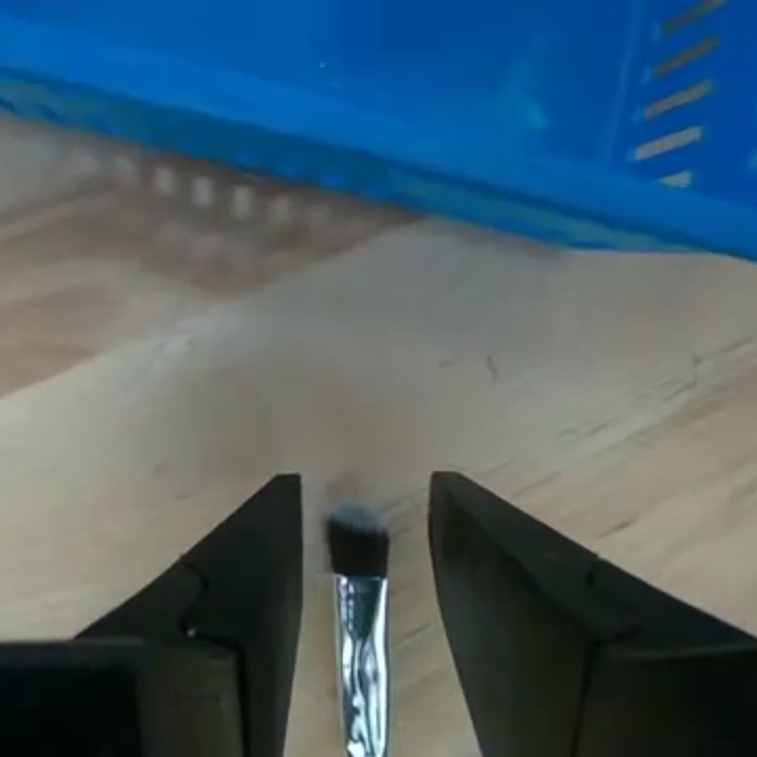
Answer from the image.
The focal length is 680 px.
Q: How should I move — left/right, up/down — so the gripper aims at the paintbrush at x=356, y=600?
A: left 3 mm, then down 20 mm
